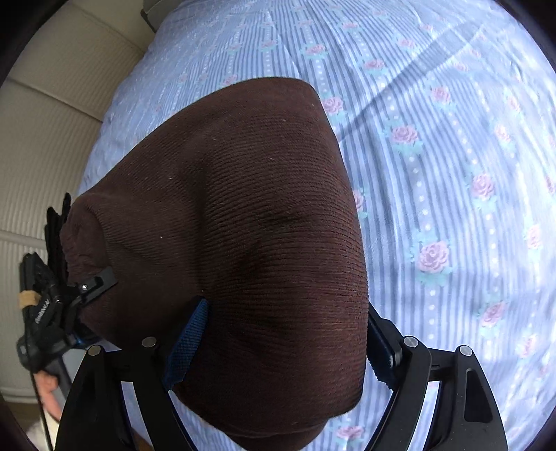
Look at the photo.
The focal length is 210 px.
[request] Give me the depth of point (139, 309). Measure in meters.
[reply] 0.114
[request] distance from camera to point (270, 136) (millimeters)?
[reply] 100
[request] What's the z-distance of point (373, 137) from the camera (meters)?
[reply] 0.135
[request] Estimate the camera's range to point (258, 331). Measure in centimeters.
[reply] 8.4
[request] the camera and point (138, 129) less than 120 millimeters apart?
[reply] No.
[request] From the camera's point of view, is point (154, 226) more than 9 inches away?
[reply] No.
